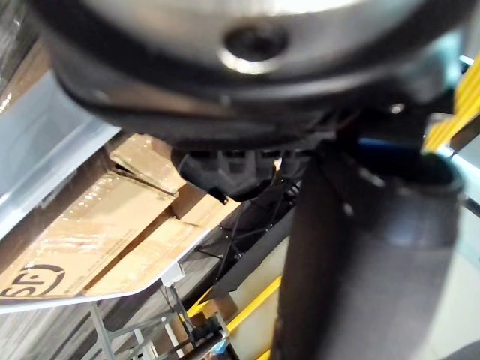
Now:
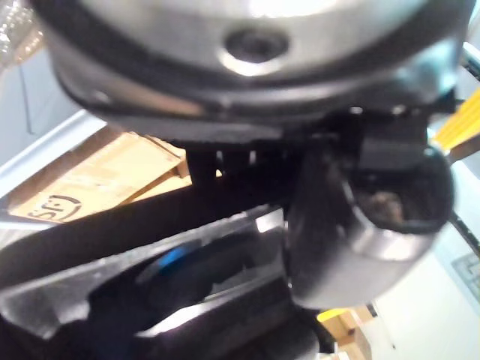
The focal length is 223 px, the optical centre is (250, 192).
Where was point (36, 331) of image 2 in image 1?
out of view
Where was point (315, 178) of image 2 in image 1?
moved
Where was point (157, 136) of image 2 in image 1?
on the gripper
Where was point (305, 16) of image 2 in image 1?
moved
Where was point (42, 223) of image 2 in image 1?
[20, 303]
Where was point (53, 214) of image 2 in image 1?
[32, 290]
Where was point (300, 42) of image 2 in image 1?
moved
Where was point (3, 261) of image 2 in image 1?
out of view
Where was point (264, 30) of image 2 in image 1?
moved
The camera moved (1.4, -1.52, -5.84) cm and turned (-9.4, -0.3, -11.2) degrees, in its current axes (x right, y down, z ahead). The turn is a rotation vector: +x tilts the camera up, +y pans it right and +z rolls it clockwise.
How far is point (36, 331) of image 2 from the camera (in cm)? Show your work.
In image 1: out of view, so can't triangulate
Depth ≈ 7.6 cm
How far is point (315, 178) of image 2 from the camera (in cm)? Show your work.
In image 1: it moved, so can't triangulate
Depth ≈ 6.1 cm
